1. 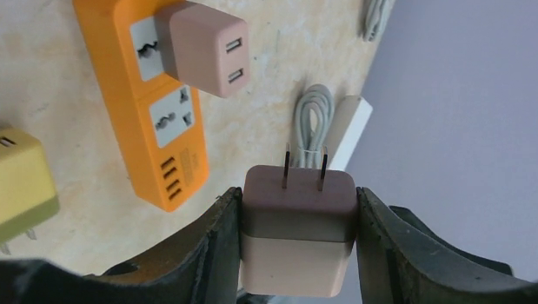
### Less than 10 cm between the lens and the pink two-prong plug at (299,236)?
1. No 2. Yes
1

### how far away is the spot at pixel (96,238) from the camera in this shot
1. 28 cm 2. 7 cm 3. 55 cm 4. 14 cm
1

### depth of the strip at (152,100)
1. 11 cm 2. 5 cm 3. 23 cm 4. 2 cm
3

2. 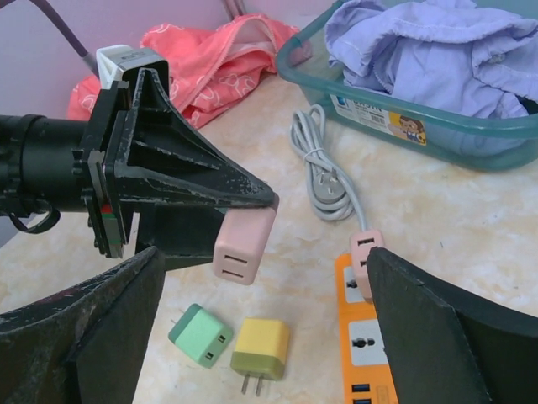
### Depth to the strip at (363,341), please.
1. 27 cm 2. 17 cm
1

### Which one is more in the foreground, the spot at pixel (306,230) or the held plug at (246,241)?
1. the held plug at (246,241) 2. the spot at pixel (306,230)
1

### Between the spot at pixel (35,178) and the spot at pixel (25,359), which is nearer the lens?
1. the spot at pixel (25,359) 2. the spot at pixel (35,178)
1

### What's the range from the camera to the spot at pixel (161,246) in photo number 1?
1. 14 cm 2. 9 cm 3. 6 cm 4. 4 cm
2

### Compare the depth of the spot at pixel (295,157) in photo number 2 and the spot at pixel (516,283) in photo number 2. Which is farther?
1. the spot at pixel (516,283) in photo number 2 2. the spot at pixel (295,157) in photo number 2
2

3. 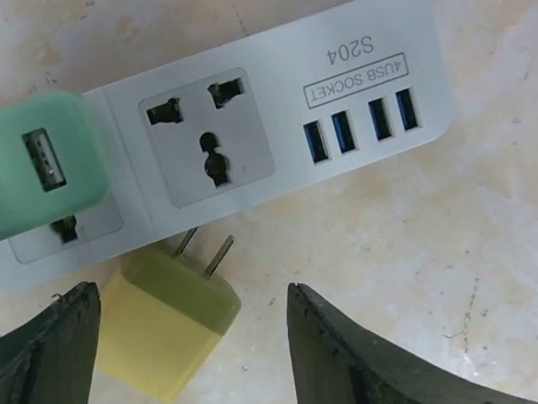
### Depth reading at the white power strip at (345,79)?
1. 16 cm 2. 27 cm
1

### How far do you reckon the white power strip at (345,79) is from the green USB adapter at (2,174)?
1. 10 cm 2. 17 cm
1

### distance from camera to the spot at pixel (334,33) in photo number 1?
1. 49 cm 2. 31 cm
1

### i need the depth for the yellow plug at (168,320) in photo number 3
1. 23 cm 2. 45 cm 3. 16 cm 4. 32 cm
3

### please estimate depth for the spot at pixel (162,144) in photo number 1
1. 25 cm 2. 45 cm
1

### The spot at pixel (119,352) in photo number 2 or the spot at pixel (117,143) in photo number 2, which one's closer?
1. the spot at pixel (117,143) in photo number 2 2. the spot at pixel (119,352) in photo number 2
2

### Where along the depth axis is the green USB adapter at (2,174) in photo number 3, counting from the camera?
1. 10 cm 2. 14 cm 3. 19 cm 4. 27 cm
1

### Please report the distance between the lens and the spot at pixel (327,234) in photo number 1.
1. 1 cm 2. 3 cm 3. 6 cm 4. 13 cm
4

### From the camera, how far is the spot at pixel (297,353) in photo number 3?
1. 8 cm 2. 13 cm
2

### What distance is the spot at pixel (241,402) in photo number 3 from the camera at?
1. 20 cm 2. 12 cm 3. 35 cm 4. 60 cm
1

